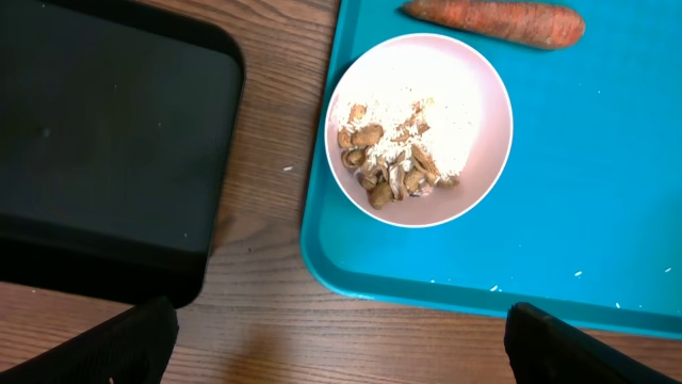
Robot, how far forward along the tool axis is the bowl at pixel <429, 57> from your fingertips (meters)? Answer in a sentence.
Along the gripper's pointing direction, the bowl at pixel <429, 57> lies ahead of the fingertips by 0.163 m.

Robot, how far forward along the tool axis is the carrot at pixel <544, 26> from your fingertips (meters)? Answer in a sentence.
Along the gripper's pointing direction, the carrot at pixel <544, 26> lies ahead of the fingertips by 0.185 m.

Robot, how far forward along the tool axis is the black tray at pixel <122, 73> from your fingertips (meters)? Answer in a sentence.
Along the gripper's pointing direction, the black tray at pixel <122, 73> lies ahead of the fingertips by 0.173 m.

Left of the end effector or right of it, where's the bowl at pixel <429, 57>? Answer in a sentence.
For alignment with the bowl at pixel <429, 57>, the direction of travel is right.

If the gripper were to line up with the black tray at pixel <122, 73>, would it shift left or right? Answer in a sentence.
The lateral correction needed for the black tray at pixel <122, 73> is to the left.

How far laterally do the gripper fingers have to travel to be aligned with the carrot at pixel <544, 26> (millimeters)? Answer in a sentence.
Centering the tool tip on the carrot at pixel <544, 26> calls for a sideways translation of 136 mm right.

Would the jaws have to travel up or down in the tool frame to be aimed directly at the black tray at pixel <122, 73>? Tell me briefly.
It's up in the gripper's frame.

